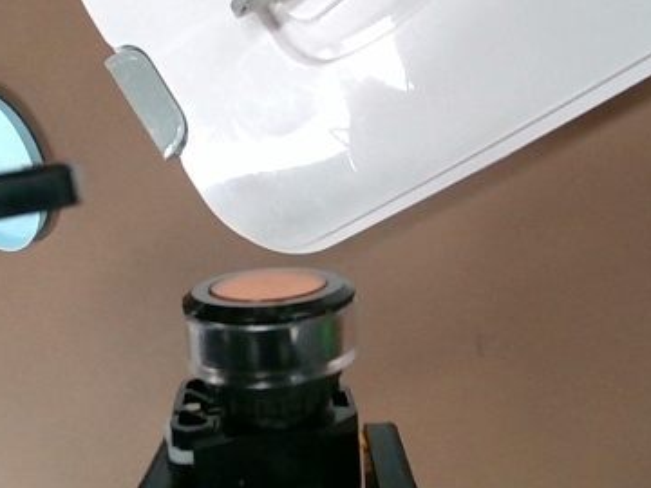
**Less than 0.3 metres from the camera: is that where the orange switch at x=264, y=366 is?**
Yes.

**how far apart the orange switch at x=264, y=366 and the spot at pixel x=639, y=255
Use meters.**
About 0.365 metres, straight-line.

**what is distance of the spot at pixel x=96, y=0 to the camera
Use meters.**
Close to 0.369 metres.

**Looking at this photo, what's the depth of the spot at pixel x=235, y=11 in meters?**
0.300 metres.

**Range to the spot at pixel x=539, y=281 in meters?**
It's about 0.472 metres away.

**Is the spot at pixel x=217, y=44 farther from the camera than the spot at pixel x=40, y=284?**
No.

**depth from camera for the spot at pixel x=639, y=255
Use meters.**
Looks like 0.431 metres.

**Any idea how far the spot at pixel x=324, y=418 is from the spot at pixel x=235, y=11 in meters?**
I'd say 0.214 metres.

